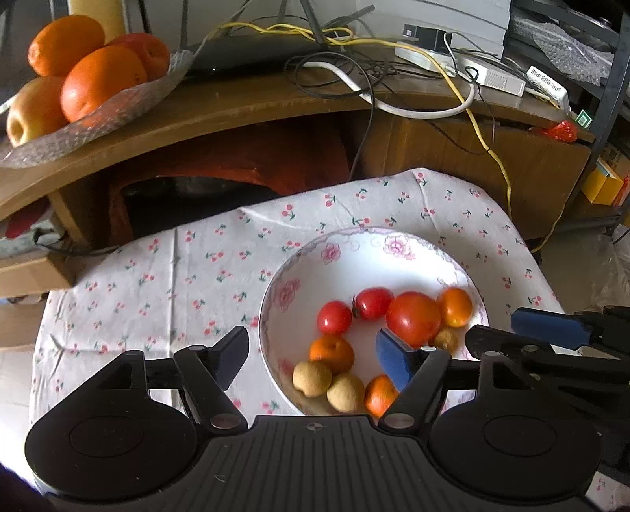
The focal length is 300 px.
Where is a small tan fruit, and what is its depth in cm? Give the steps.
Location: (311, 375)
Edges: (292, 379), (331, 379)
Size in pixels = 331 - 292 = 39 px
Real size: about 2.6 cm
Depth = focal length * real size / size in pixels = 300 * 2.6 / 39 = 20.0 cm
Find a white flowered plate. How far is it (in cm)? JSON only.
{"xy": [344, 262], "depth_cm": 26.9}
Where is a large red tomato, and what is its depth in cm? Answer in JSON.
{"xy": [414, 320], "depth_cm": 20.2}
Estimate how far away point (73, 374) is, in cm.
20.3
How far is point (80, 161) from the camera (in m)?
0.19
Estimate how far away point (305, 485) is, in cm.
4.1
